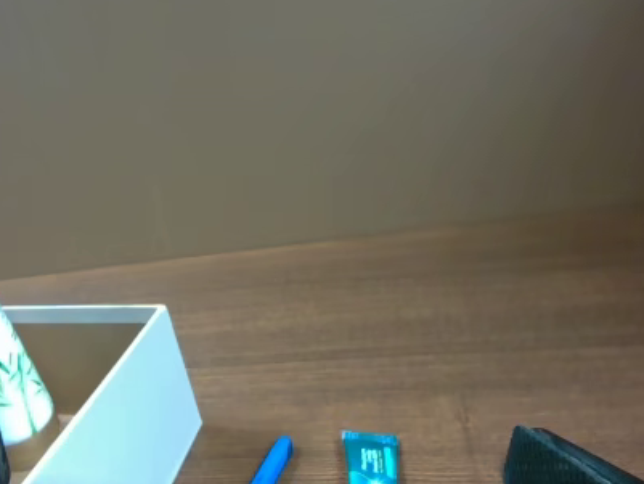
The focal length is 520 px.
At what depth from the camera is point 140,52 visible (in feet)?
1.748

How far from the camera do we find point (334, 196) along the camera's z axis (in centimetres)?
60.7

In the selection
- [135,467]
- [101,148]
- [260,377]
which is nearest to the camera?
[135,467]

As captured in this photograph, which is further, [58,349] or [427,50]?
[427,50]

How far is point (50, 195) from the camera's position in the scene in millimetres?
604

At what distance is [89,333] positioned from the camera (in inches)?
13.46

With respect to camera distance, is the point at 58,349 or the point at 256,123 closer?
the point at 58,349

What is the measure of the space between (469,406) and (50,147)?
0.518m

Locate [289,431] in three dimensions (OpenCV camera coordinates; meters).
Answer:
(-0.022, 0.130, 0.352)

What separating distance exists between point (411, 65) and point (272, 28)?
0.478ft

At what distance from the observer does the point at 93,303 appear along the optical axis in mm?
564

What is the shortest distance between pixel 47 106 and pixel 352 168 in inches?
13.71

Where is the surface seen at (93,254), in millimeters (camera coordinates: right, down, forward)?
(-292, 16, 640)

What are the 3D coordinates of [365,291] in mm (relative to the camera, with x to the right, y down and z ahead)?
(40, 48, 510)

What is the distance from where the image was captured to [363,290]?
514 mm

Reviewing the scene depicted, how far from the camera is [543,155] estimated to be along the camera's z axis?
0.586m

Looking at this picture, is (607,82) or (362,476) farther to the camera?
(607,82)

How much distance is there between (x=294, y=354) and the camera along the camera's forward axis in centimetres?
43.0

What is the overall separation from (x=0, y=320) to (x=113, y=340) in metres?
0.075

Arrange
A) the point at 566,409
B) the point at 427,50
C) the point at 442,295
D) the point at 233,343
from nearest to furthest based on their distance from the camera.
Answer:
the point at 566,409
the point at 233,343
the point at 442,295
the point at 427,50

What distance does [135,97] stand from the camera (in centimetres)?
55.4

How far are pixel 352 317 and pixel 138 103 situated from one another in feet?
1.071

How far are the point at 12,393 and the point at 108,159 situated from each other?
327mm
